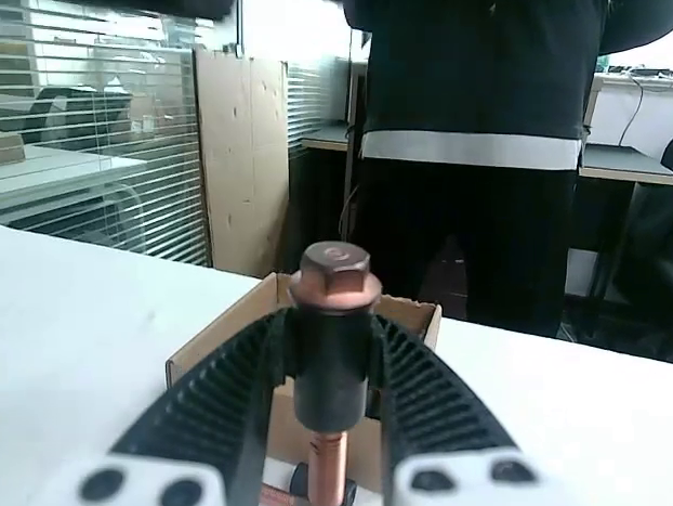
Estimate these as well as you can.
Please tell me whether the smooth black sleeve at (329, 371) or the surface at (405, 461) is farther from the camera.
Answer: smooth black sleeve at (329, 371)
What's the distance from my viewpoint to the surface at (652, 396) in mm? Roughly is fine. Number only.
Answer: 388
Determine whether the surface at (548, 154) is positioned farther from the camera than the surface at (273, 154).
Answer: No
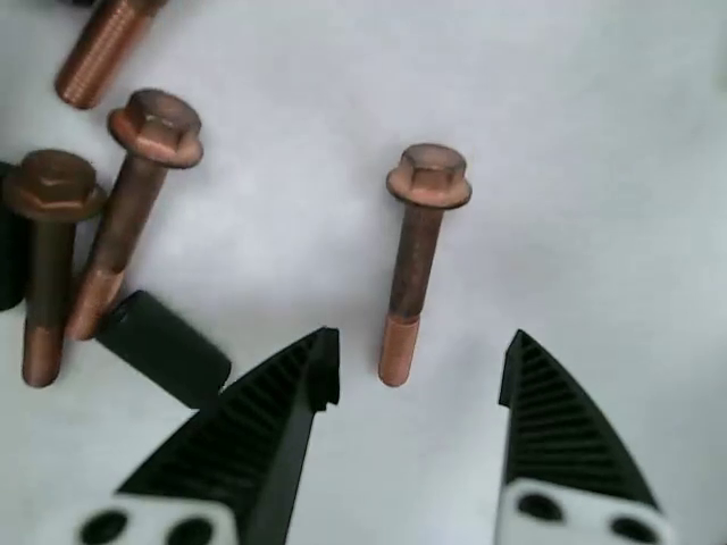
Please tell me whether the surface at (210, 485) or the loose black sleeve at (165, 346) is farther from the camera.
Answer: loose black sleeve at (165, 346)
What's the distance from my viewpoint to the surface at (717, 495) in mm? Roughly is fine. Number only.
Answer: 203
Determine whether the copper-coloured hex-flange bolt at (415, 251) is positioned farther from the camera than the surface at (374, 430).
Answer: No
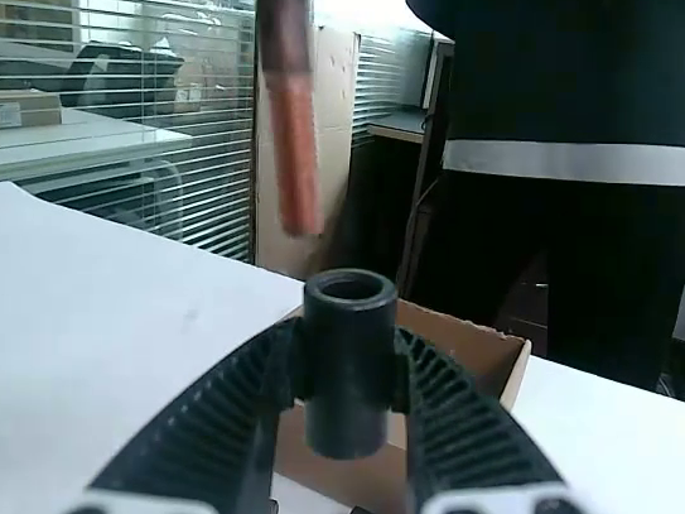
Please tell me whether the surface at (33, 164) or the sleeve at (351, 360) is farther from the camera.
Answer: surface at (33, 164)
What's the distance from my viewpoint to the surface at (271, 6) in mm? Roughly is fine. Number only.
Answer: 113
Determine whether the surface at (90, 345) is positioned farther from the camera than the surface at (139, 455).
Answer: Yes
